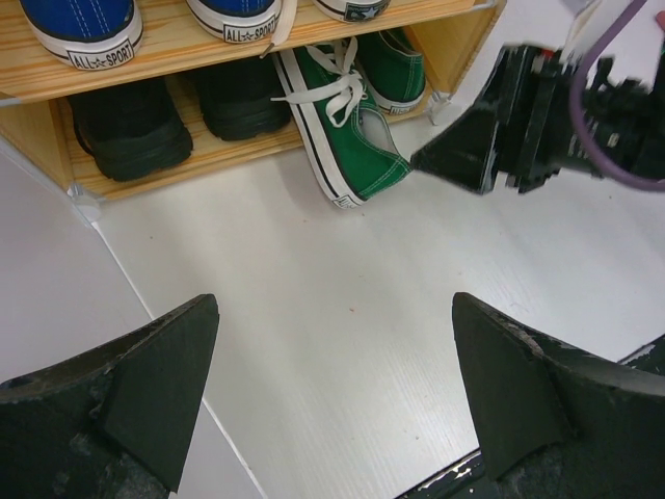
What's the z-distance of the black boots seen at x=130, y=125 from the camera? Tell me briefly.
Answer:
34.5 centimeters.
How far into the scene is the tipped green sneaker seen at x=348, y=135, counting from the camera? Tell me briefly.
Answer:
36.8 centimeters from the camera.
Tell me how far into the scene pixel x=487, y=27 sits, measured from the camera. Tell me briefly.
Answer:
36.6 centimeters or so.
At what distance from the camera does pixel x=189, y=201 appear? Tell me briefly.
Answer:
About 40.8 centimeters from the camera.
